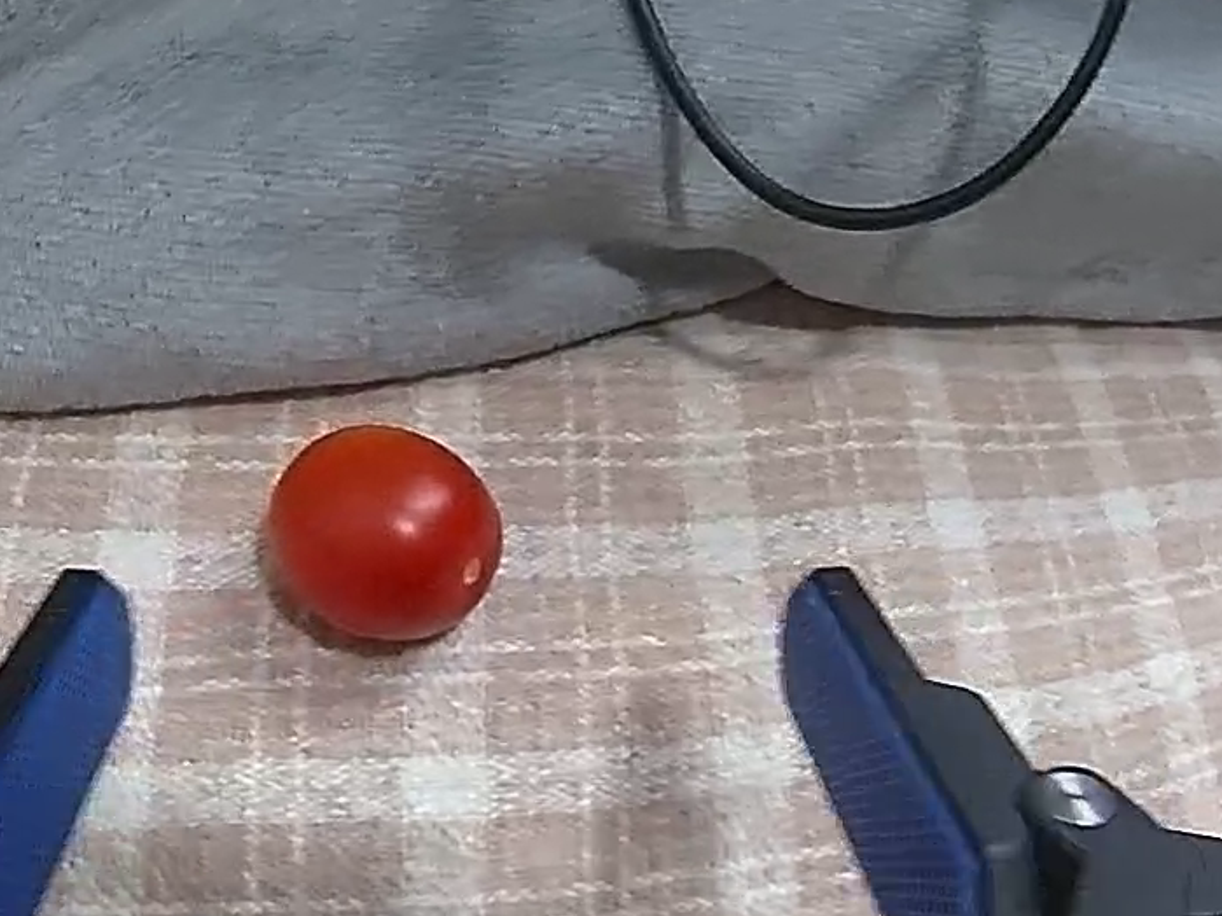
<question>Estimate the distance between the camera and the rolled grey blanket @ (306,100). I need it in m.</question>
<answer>Roughly 0.163 m.</answer>
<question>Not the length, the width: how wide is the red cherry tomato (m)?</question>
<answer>The red cherry tomato: about 0.033 m.</answer>
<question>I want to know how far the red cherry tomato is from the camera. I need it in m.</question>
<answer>Approximately 0.140 m.</answer>
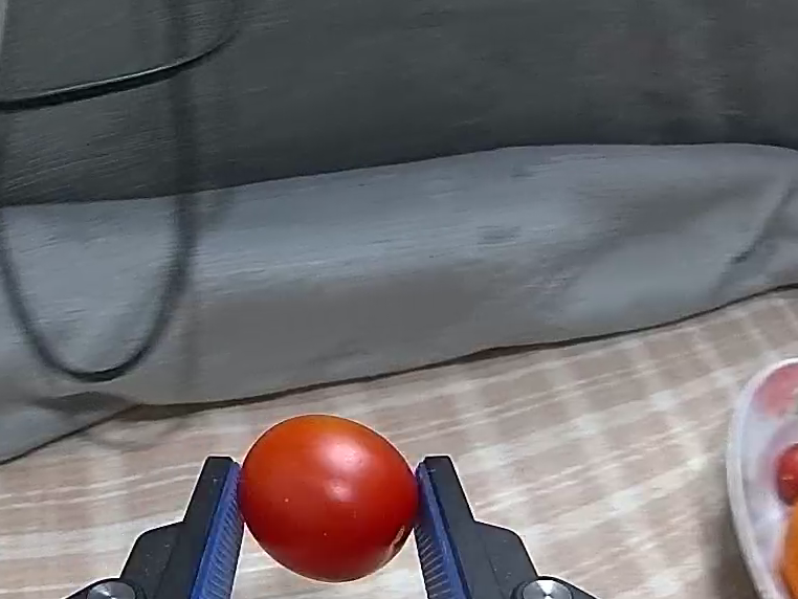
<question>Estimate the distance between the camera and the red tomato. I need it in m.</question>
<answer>Roughly 0.103 m.</answer>
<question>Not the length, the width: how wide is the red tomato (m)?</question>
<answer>The red tomato: about 0.032 m.</answer>
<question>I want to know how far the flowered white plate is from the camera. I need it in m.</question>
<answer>Approximately 0.235 m.</answer>
